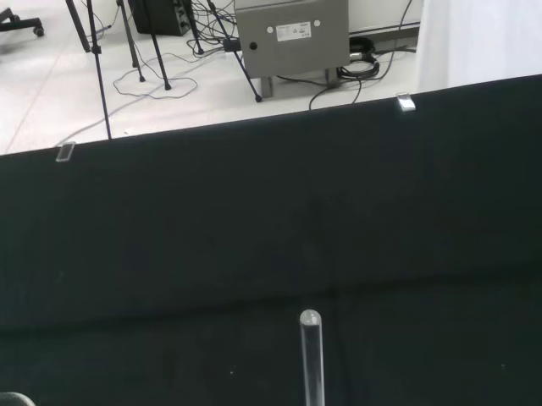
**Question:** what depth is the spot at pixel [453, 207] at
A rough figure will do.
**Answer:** The depth is 23 inches.

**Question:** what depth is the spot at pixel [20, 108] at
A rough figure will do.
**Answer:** The depth is 98 inches.

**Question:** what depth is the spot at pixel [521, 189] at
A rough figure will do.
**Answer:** The depth is 23 inches.

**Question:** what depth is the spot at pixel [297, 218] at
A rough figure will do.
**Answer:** The depth is 23 inches.

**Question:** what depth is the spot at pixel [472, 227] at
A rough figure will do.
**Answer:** The depth is 22 inches.

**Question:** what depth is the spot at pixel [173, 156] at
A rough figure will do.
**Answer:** The depth is 28 inches.

